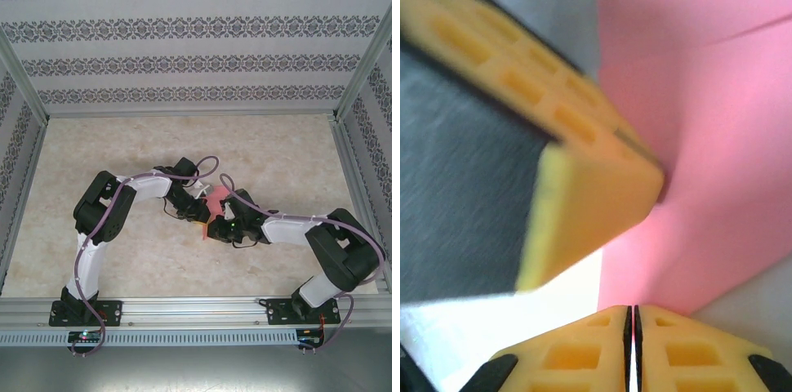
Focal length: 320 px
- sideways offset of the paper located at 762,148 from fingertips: right: 2.8 cm
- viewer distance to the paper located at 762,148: 6.9 cm
